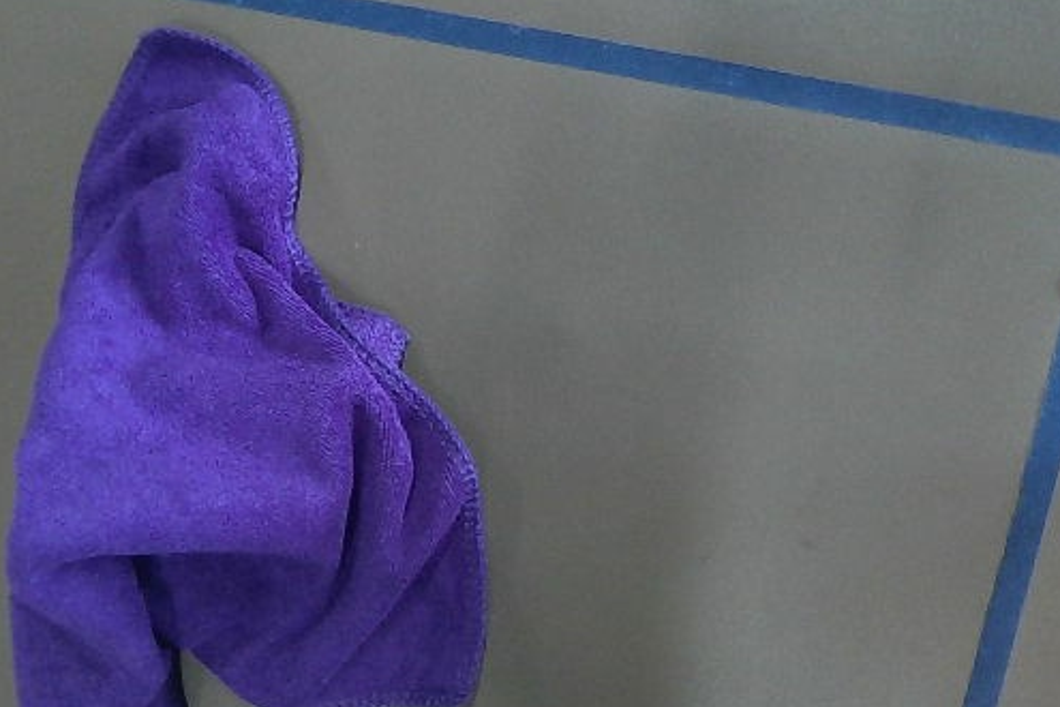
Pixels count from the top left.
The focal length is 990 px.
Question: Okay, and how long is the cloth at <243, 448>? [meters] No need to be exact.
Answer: Approximately 0.23 meters.

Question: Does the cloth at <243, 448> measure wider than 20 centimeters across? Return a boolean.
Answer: false

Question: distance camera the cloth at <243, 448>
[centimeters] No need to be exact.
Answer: It's roughly 30 centimeters from the lens.

